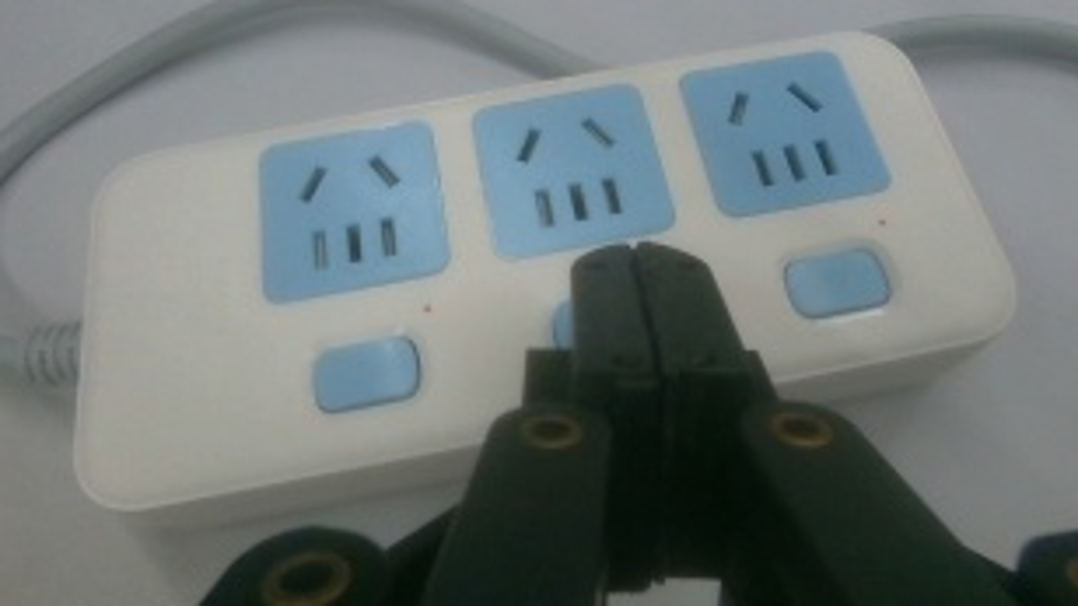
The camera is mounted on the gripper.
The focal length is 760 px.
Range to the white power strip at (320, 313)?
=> Approximately 13.3 centimeters.
